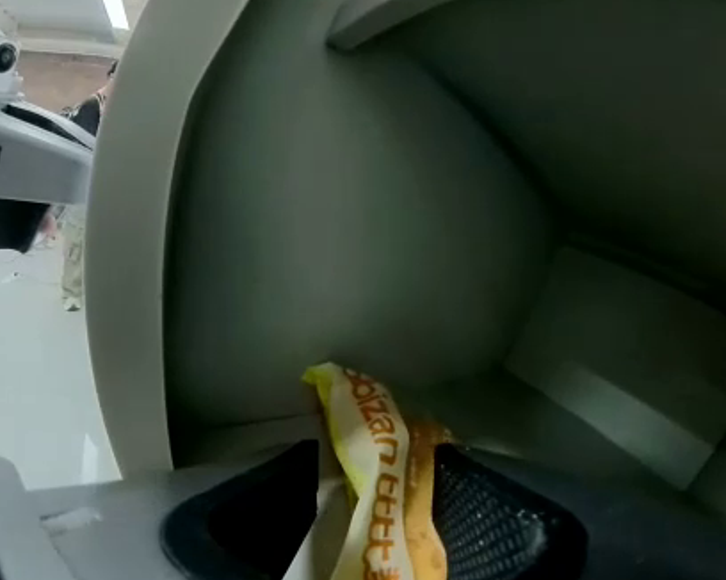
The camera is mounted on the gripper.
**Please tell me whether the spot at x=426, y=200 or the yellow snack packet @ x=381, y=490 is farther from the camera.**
The spot at x=426, y=200

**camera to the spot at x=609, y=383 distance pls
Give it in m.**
0.235 m

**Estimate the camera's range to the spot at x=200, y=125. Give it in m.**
0.081 m

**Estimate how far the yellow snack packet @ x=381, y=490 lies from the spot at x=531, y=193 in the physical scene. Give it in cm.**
25.1 cm

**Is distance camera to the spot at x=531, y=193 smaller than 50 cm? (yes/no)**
Yes

